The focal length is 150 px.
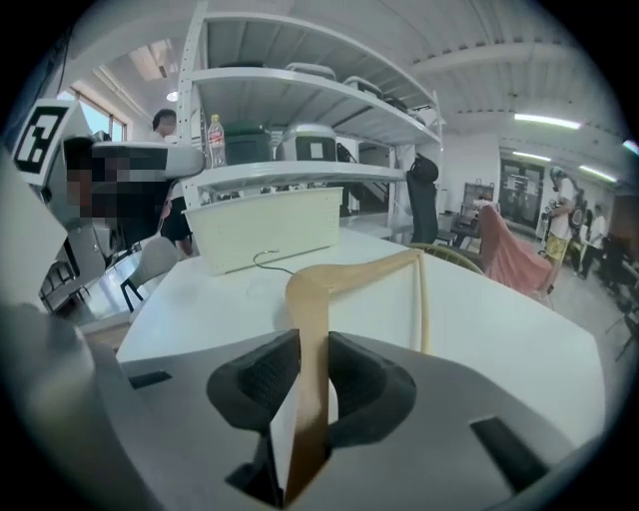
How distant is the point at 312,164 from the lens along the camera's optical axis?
56.6 cm

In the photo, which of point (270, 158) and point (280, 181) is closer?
point (270, 158)

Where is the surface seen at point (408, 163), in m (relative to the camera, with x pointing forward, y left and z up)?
(1.468, -1.087, 1.138)

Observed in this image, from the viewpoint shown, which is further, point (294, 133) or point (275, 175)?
point (294, 133)

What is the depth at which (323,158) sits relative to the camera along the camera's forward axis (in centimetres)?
72.4

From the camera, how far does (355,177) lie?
2.636ft

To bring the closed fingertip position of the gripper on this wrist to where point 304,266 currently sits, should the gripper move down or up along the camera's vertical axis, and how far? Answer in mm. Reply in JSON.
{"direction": "up", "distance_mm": 35}

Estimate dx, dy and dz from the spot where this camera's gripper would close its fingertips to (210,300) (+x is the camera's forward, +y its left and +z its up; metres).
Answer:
(0.109, 0.173, -0.018)

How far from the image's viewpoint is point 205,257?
0.872 ft

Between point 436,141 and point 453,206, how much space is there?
3.67 metres

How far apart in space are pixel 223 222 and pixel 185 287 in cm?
16.3

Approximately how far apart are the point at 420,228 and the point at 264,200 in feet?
2.99

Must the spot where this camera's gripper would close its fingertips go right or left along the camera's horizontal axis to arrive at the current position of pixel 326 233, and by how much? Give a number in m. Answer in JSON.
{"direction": "right", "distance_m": 0.029}

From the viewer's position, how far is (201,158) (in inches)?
3.77

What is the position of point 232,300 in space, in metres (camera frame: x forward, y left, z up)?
(0.216, 0.136, -0.068)

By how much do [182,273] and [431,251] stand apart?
716 mm

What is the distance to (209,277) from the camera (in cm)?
28.6

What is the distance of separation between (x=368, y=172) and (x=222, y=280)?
2.676 feet

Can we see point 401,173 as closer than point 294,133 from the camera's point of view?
No

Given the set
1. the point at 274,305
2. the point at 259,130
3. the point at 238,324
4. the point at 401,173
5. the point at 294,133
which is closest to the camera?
the point at 238,324

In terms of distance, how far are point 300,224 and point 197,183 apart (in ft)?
1.36

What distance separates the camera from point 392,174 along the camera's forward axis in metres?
0.81

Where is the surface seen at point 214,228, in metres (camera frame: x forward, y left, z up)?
(0.252, 0.197, 0.057)

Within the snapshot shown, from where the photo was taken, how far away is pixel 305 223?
1.090ft

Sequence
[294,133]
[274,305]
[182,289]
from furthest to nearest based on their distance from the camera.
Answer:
[294,133] > [182,289] > [274,305]

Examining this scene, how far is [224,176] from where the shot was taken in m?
0.43

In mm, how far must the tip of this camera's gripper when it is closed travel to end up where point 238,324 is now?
120
